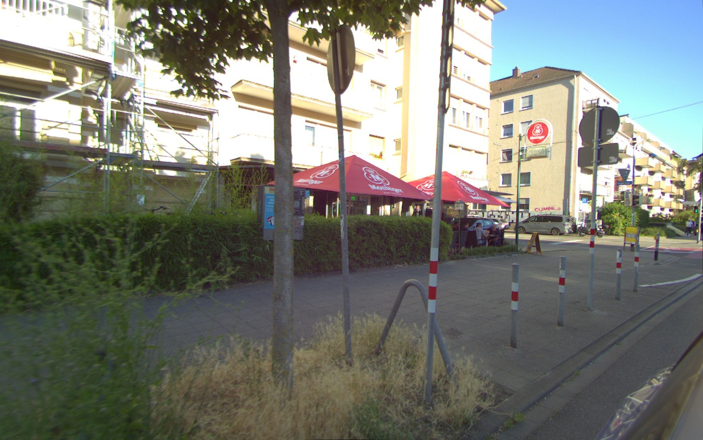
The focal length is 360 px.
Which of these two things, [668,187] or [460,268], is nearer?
[460,268]

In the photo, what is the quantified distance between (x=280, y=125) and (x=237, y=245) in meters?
4.46

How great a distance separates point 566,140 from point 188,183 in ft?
124

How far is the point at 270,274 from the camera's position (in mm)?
7194

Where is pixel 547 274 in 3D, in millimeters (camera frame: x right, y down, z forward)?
(5092, 1418, 9196)

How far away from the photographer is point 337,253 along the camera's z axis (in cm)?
804

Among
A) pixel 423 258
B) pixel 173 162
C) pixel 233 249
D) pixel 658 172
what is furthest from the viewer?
pixel 658 172

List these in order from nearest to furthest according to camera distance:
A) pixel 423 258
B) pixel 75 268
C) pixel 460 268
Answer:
pixel 75 268
pixel 460 268
pixel 423 258

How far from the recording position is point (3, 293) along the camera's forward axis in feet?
15.4

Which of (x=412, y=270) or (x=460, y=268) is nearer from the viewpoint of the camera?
(x=412, y=270)

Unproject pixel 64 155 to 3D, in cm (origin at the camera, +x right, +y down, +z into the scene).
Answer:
(-747, -154, 962)

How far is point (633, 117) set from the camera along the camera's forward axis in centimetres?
5196

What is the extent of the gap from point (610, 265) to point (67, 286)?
13734 mm

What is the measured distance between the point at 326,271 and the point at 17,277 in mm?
5058

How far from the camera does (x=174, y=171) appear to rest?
13.2 metres

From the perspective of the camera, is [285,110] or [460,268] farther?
[460,268]

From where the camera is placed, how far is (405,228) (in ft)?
30.7

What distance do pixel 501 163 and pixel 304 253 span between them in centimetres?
4052

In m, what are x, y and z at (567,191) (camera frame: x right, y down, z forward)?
(22.63, -2.43, 37.29)

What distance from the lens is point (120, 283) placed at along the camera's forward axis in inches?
220

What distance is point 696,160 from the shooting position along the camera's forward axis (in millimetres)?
73082

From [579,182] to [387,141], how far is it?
88.8 feet

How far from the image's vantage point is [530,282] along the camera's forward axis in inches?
315
